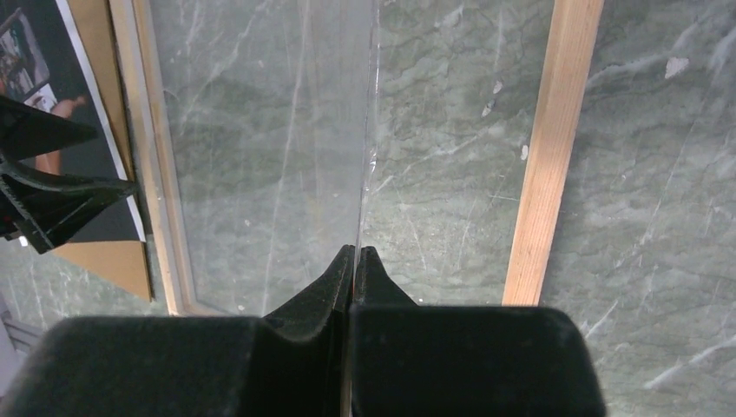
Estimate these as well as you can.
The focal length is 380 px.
The range from the camera to the spot at pixel [684, 56] is 16.8 centimeters.
Checking the spot at pixel [361, 117] against the spot at pixel [522, 138], the one with less depth is the spot at pixel [522, 138].
The camera sees the spot at pixel [545, 388] at a depth of 2.9 centimeters.
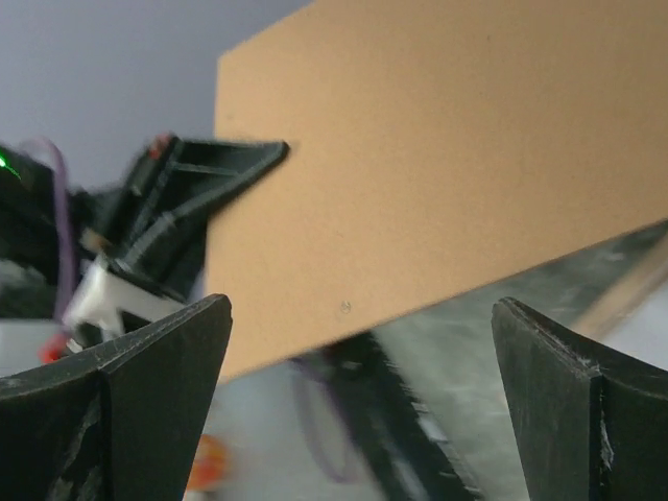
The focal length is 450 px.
The range from the camera to the spot at pixel [360, 148] is 26.7 centimeters.
Checking the spot at pixel [134, 115] against the spot at pixel [76, 324], the one with less depth is the spot at pixel [76, 324].
The camera sees the spot at pixel [354, 168] at a depth of 26.2 centimeters.
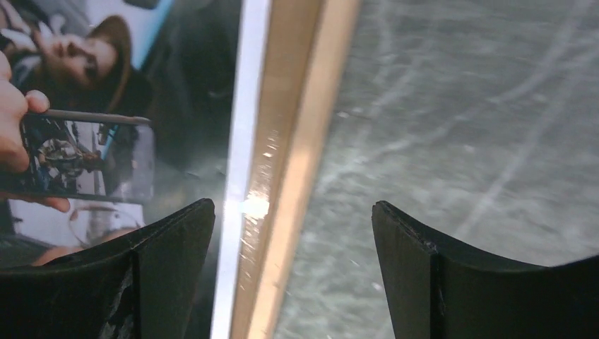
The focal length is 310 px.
The range from the camera to the spot at pixel [109, 222] is 25.3 centimeters.
Checking the spot at pixel [437, 307] against the spot at pixel [519, 221], the one with less depth is the spot at pixel [437, 307].
The camera sees the spot at pixel [583, 213] at a depth of 22.4 centimeters.
